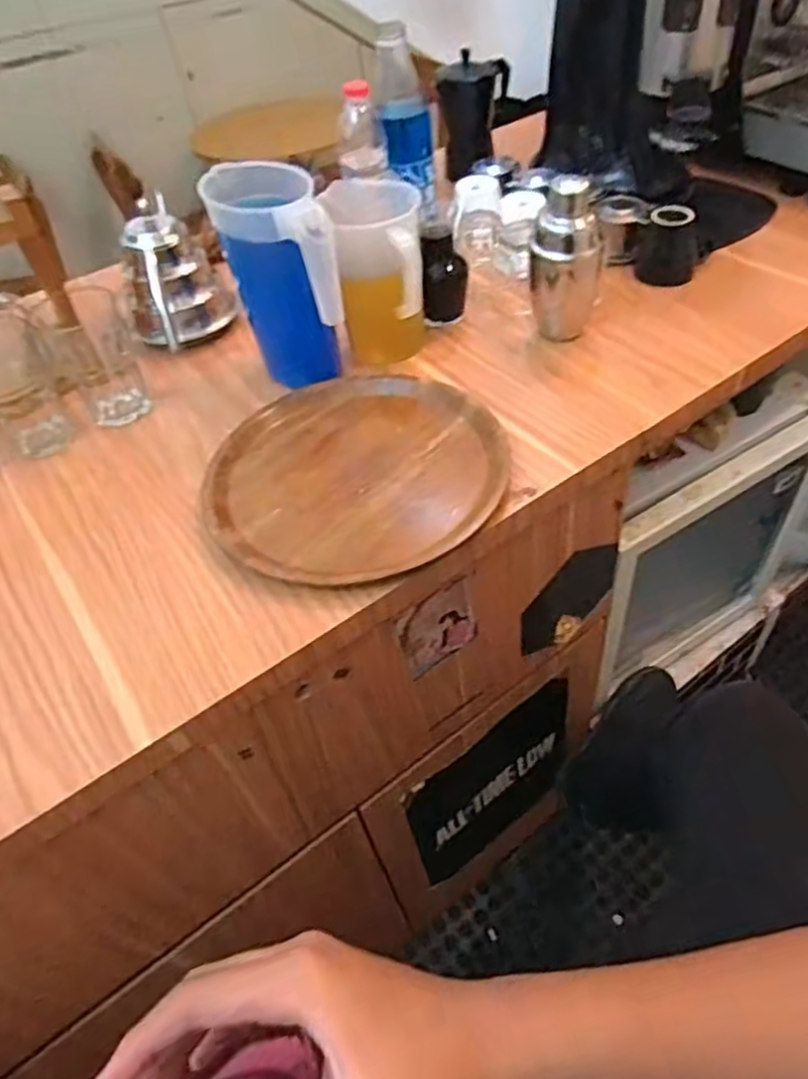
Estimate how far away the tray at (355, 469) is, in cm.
69.1
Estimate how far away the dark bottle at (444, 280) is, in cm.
83.8
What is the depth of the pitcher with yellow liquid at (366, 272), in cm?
77.5
